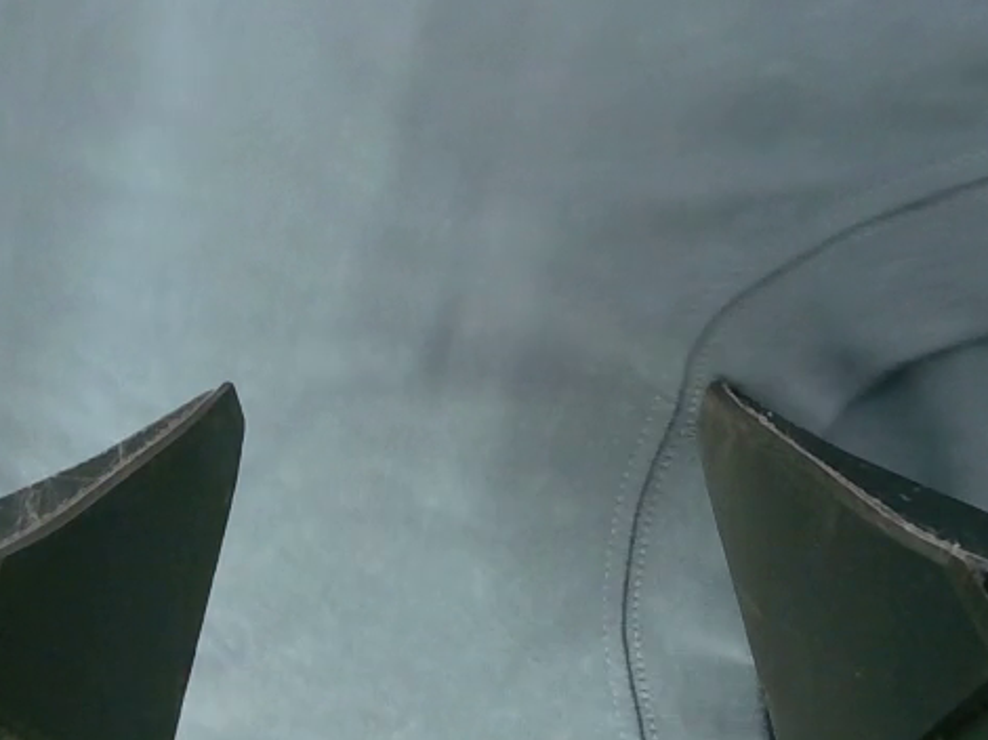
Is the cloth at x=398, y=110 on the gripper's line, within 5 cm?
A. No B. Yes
B.
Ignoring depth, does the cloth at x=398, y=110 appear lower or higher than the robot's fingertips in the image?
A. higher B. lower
A.
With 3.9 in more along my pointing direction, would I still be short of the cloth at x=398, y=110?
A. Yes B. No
B.
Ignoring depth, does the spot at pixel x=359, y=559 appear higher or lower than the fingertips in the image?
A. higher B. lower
B.
